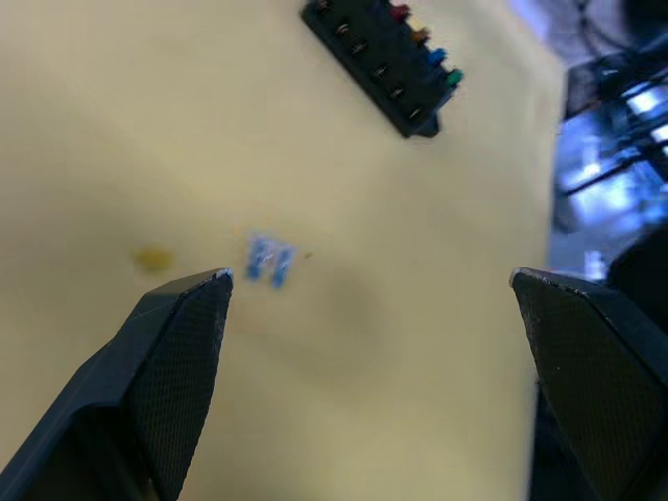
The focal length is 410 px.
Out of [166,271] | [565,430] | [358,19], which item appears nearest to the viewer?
[565,430]

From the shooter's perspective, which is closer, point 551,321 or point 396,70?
point 551,321

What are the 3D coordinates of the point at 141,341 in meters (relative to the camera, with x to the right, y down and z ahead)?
(-0.030, 0.014, 0.064)

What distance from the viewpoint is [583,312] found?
74 mm

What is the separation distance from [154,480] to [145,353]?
20mm

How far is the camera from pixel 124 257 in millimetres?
132

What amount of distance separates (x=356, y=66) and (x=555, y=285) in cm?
19.8

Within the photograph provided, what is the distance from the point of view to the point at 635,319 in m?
0.068

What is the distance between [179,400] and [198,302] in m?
0.018

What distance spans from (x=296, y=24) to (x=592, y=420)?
250mm

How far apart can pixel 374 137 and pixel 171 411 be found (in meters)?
0.203

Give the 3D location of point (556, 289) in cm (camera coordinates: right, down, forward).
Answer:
(4.6, 0.8, 8.3)

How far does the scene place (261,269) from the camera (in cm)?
15.6

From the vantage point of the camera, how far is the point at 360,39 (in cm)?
23.3

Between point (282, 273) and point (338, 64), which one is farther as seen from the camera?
point (338, 64)

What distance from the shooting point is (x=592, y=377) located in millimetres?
71

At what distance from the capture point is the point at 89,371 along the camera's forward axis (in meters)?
0.060

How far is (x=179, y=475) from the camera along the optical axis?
2.73 inches

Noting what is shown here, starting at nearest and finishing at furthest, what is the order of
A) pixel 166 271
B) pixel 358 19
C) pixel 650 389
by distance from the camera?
pixel 650 389 < pixel 166 271 < pixel 358 19

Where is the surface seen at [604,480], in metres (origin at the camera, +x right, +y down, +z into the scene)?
(0.046, 0.039, 0.068)

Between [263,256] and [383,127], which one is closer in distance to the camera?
[263,256]

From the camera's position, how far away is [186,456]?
0.237 ft
